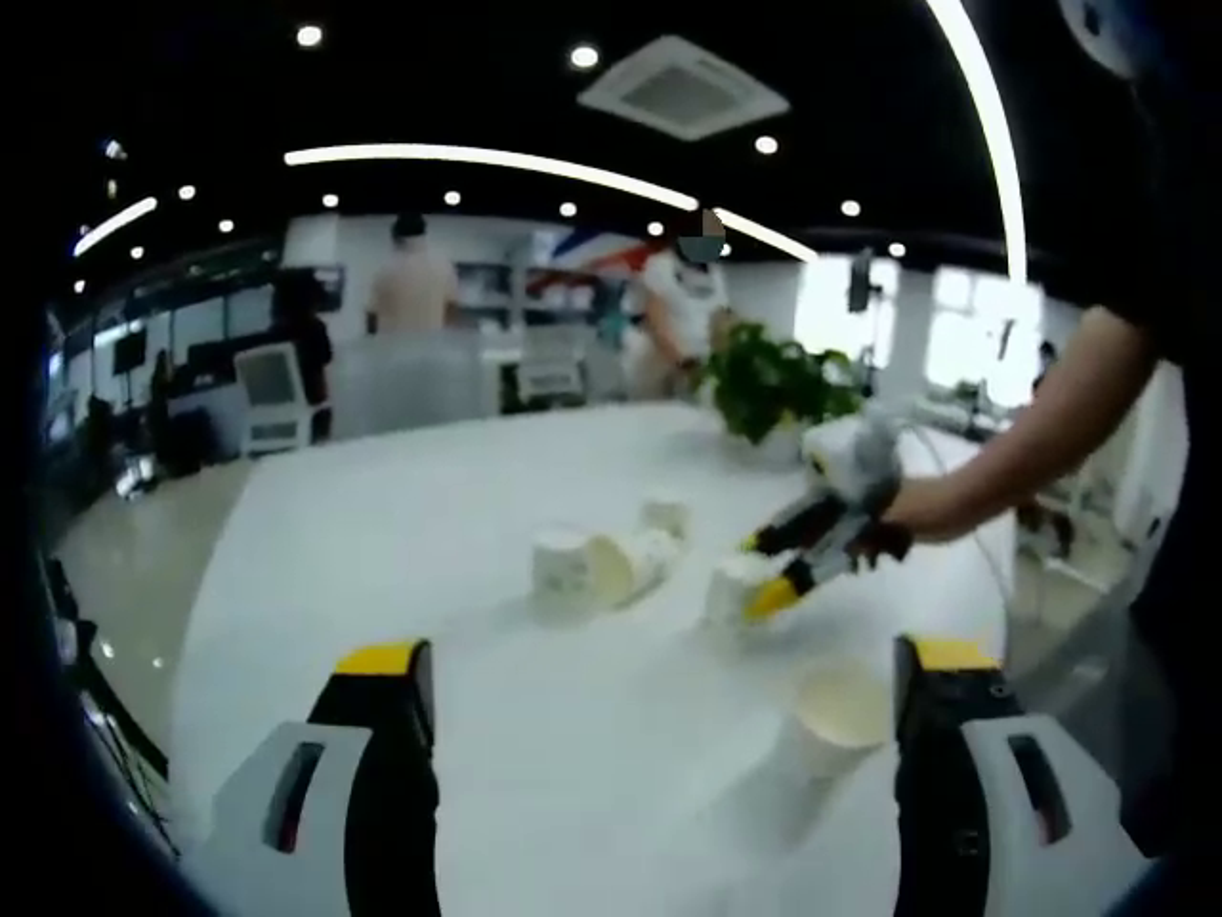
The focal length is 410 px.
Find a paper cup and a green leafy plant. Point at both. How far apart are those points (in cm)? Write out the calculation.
Paper cup: pixel (634, 562), depth ~ 38.4 cm
Green leafy plant: pixel (770, 383), depth ~ 73.3 cm
Difference across the image ~ 34.6 cm
Depth difference = 73.3 - 38.4 = 34.9 cm
Distance = sqrt(difference across the image**2 + depth difference**2) = sqrt(34.6**2 + 34.9**2) = 49.1 cm
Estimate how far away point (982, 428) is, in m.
2.320
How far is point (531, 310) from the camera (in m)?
4.882
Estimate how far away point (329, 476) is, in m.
0.611
